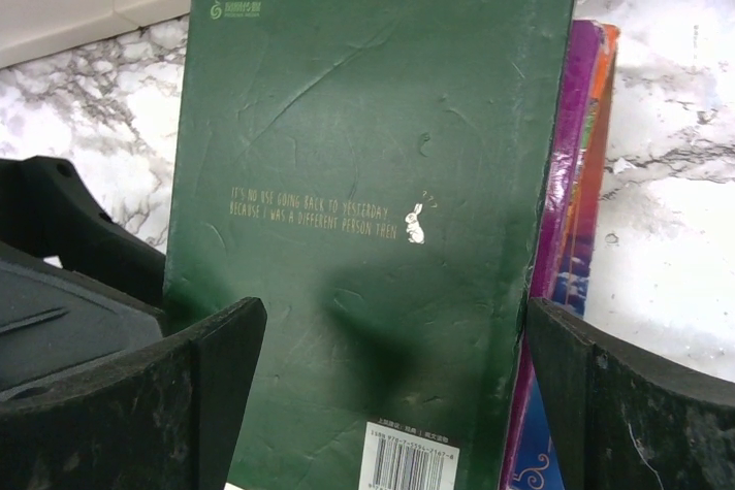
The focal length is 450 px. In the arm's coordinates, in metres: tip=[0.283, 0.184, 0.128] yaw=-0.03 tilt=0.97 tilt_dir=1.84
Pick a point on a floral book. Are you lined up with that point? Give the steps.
Floral book: at (535, 471)
Spot straight below the gripper: (399, 304)
Error right in the picture ~ 0.036 m
Error up in the picture ~ -0.079 m
Picture right, in the arm's axes = (cos(yaw), sin(yaw)) = (cos(-0.03), sin(-0.03)) = (1.000, -0.030)
Picture up, in the arm's axes = (-sin(yaw), cos(yaw)) = (0.030, 1.000)
Move = error right * picture right + error up * picture up = 0.036 * (1.000, -0.030) + (-0.079) * (0.030, 1.000) = (0.034, -0.080) m
Goal = tip + move = (0.283, 0.184) + (0.034, -0.080) = (0.317, 0.104) m
Length of the move = sqrt(0.034**2 + (-0.080)**2) = 0.087 m
Lined up (within 0.02 m)? 0.087 >= 0.02, so no
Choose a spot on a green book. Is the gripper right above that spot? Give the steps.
Green book: at (368, 107)
Spot straight below the gripper: (399, 304)
Error right in the picture ~ -0.009 m
Error up in the picture ~ 0.069 m
Picture right, in the arm's axes = (cos(yaw), sin(yaw)) = (cos(-0.03), sin(-0.03)) = (1.000, -0.030)
Picture up, in the arm's axes = (-sin(yaw), cos(yaw)) = (0.030, 1.000)
Move = error right * picture right + error up * picture up = -0.009 * (1.000, -0.030) + 0.069 * (0.030, 1.000) = (-0.007, 0.069) m
Goal = tip + move = (0.283, 0.184) + (-0.007, 0.069) = (0.276, 0.253) m
Length of the move = sqrt((-0.007)**2 + 0.069**2) = 0.069 m
Lined up (within 0.02 m)? 0.069 >= 0.02, so no
